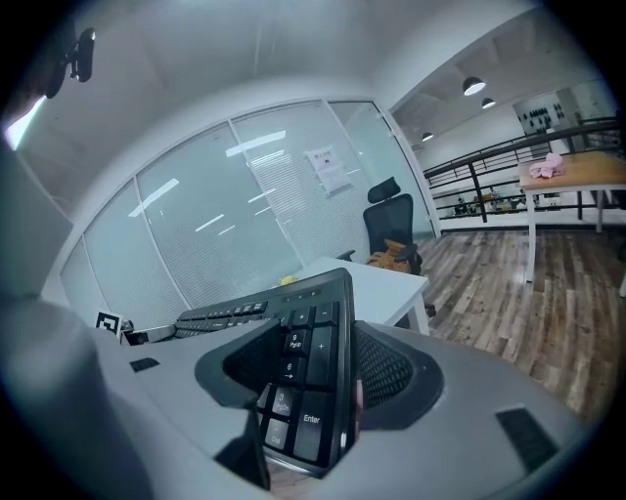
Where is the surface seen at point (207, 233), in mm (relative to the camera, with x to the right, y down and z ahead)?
(-649, -90, 787)

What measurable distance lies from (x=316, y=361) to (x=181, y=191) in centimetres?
105.5

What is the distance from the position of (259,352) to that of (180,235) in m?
1.071

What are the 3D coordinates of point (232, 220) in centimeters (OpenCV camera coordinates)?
(-48.1, -16.7, 79.5)

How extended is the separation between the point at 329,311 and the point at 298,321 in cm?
2.4

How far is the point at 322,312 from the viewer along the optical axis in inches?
4.06

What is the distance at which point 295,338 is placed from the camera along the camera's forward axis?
95 mm

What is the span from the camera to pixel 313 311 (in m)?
0.106

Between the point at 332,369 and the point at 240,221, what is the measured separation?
0.895 metres

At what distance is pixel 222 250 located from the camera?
835mm

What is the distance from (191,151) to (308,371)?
1034mm

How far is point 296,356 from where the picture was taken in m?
0.083

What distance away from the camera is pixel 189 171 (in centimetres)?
62.1

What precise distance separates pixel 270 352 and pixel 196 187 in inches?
38.03

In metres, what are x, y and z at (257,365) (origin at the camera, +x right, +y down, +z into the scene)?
(-0.031, 0.065, 0.066)

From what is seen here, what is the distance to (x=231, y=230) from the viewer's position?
2.675 feet

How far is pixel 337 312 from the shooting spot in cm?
10.2

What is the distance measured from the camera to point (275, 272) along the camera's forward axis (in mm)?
966
